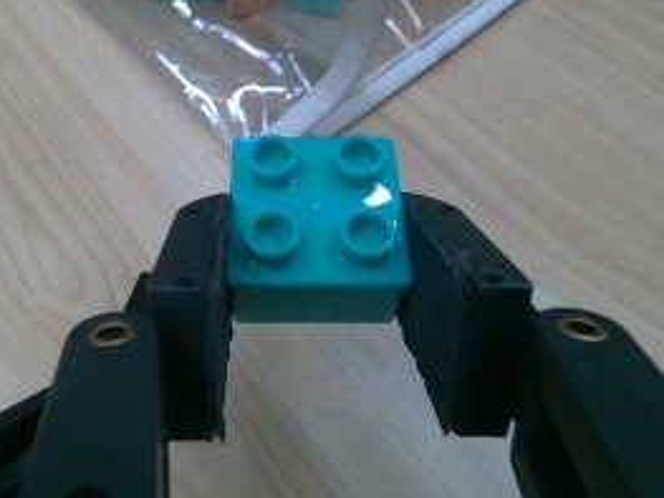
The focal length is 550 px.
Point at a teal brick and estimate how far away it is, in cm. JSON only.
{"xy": [319, 266], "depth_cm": 8.8}
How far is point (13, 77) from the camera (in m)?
0.199
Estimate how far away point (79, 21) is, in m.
0.218
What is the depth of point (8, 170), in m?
0.176
